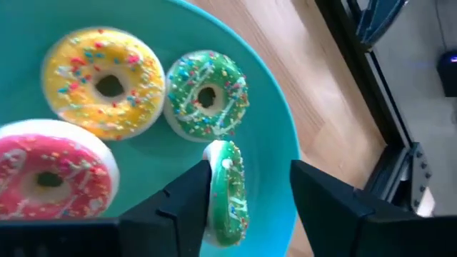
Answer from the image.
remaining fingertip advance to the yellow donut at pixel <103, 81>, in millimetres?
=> Roughly 6 millimetres ahead of the tips.
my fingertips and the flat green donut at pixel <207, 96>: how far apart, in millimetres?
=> Roughly 47 millimetres.
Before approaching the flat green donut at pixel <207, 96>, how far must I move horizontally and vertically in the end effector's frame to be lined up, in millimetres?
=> You'd move 24 millimetres to the left and 28 millimetres up.
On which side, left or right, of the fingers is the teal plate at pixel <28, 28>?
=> Left, judging by the image.
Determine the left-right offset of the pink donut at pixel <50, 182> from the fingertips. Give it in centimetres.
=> It's 7.7 centimetres to the left.
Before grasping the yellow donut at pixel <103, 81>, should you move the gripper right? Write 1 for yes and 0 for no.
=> 0
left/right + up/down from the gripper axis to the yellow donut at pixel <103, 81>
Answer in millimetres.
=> To center the yellow donut at pixel <103, 81> on the tool axis, the gripper moves 67 millimetres to the left and 40 millimetres up.
